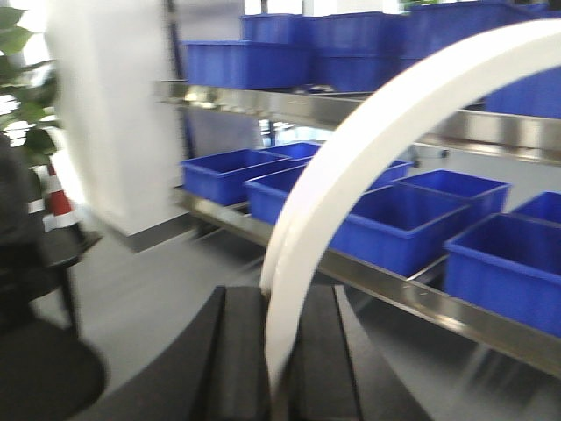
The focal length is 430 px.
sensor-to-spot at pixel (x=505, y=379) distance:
155 cm.
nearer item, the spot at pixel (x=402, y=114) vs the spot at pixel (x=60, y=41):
The spot at pixel (x=402, y=114).
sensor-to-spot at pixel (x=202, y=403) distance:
7 cm.
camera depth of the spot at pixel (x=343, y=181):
8 cm.
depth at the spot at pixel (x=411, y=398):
7 cm.
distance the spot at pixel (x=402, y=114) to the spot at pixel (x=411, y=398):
5 cm.
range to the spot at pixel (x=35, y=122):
221 cm.
